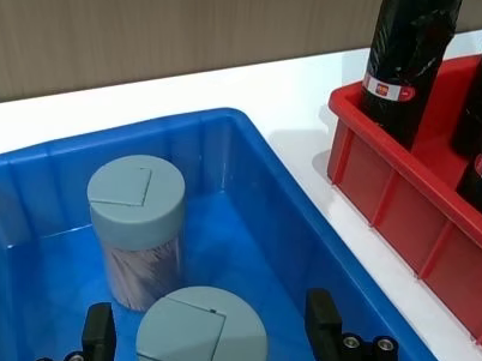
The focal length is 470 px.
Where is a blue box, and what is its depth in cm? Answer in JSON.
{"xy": [29, 277], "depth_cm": 28.7}
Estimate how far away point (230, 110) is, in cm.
30.9
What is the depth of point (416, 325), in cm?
27.5
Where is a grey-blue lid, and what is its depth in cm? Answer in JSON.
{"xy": [136, 193], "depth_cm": 23.0}
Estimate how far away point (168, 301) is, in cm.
18.4
